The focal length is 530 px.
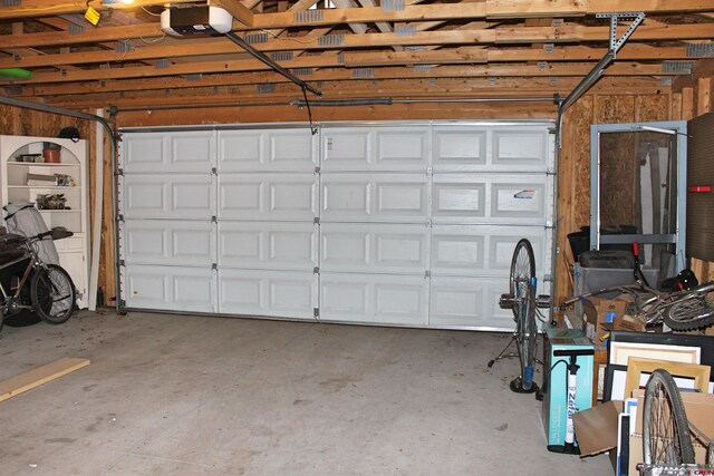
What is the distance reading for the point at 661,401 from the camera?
238 cm

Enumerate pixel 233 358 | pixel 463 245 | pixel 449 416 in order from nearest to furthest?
pixel 449 416, pixel 233 358, pixel 463 245

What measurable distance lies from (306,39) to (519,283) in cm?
253

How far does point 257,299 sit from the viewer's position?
640cm

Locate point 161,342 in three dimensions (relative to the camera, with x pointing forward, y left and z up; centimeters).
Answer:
(542, 200, -107)

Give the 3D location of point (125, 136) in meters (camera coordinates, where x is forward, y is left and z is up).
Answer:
(6.76, 2.95, 1.29)

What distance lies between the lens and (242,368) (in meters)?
4.63

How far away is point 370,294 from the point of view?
607 cm

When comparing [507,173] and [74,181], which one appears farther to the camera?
[74,181]

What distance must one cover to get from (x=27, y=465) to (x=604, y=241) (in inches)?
199

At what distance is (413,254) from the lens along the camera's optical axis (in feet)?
19.6

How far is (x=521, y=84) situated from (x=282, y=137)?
2691mm

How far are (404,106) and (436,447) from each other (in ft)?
13.0

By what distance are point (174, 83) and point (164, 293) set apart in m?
2.64

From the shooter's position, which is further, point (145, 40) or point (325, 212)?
point (325, 212)

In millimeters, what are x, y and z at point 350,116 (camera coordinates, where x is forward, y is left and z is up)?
(6141, 71, 1405)

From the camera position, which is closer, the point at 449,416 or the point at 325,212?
the point at 449,416

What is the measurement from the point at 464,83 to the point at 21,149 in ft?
17.8

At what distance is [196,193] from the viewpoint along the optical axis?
256 inches

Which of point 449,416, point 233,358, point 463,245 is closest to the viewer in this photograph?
point 449,416

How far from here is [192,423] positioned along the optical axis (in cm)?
352

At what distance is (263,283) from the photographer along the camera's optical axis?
6.37 metres

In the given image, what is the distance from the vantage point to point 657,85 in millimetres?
5348
